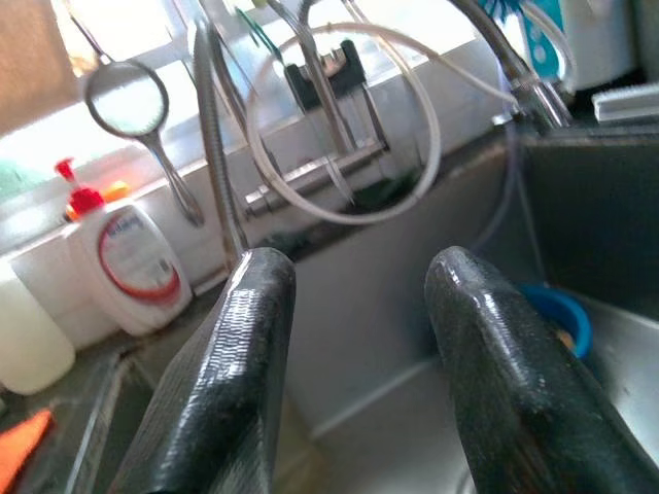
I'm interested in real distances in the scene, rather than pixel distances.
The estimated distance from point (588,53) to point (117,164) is 22 inches.
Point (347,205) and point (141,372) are 11 inches apart.
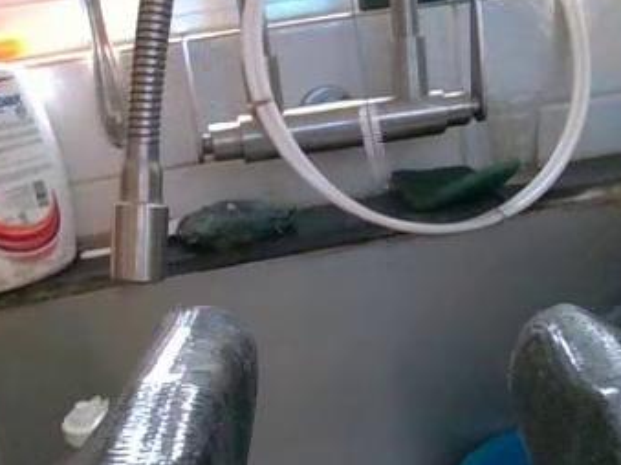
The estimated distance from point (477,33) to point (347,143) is 5 inches.
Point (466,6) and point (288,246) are 8 inches apart.
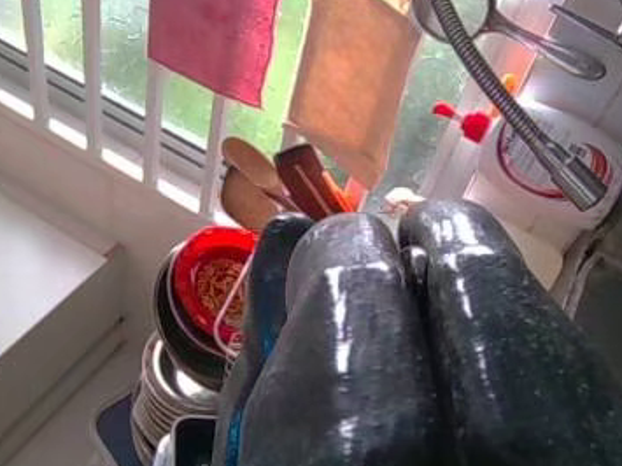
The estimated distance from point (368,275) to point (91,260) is 37 inches.
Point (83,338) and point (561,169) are 29 inches apart.
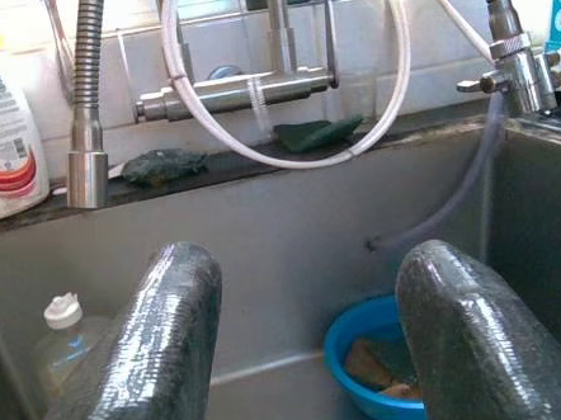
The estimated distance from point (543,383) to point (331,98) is 18 inches.
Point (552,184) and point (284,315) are 11 inches apart.
